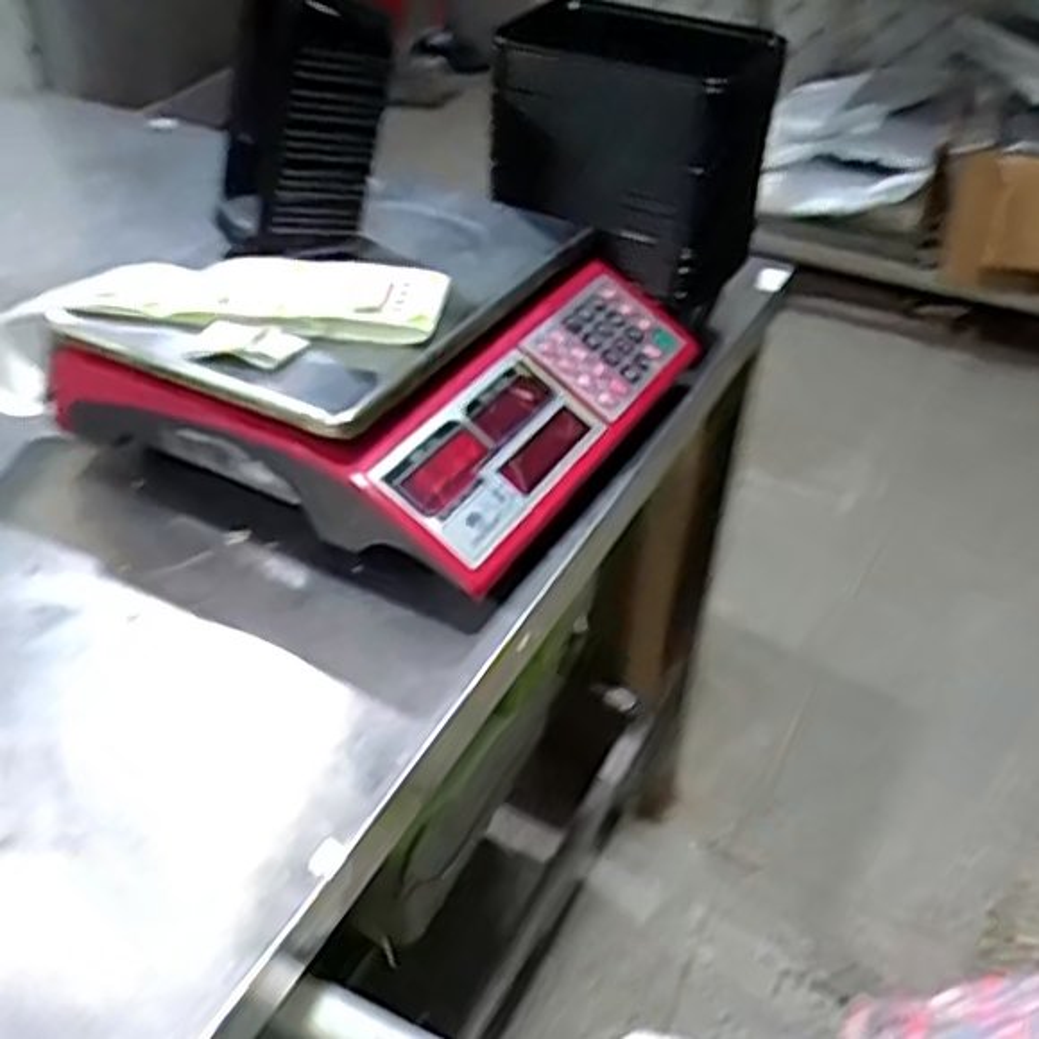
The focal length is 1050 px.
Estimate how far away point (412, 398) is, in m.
0.635
